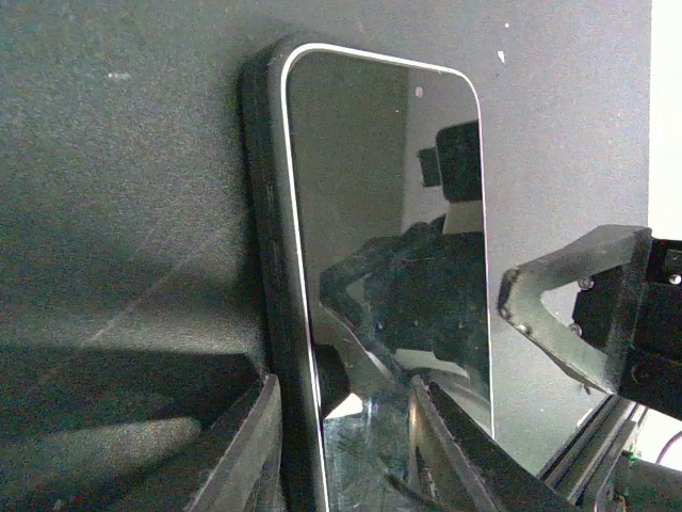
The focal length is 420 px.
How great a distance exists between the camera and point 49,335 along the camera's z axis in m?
0.066

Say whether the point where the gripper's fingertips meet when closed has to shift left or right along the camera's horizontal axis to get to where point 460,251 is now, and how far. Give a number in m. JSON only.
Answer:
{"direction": "right", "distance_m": 0.040}

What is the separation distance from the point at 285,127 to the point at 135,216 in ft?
0.111

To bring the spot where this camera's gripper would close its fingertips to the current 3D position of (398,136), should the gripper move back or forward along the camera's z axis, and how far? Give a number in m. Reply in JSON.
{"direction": "forward", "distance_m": 0.018}

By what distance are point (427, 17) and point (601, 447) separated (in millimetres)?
375

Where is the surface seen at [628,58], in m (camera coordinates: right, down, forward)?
(0.299, -0.210, 0.432)

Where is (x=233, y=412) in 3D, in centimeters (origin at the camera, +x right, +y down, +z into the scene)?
(-1.9, 2.7, 7.5)

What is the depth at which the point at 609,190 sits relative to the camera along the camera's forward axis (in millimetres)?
375

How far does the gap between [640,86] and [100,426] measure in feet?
2.079

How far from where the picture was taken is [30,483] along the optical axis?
0.065 metres

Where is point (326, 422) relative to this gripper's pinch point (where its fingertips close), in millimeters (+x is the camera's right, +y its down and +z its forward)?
(-4, 4, 0)

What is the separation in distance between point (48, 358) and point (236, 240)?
40mm

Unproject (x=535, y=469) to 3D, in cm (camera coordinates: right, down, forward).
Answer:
(11.4, 12.3, 24.3)

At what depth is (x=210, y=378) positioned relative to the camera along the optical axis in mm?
88

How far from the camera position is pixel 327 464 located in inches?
3.76

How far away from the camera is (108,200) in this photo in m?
0.072

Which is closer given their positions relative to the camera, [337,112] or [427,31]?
[337,112]

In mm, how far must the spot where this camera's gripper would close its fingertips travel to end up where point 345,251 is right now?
35

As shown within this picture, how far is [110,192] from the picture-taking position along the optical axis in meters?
0.073

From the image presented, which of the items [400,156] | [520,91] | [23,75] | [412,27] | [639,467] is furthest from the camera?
[639,467]

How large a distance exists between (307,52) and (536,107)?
18.4 cm

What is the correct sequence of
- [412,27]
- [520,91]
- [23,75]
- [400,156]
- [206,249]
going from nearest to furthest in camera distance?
[23,75], [206,249], [400,156], [412,27], [520,91]

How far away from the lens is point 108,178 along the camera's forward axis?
7.2 cm

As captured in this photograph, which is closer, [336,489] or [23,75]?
[23,75]

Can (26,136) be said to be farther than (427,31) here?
No

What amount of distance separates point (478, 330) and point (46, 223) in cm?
13.7

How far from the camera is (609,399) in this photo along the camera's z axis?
0.396 metres
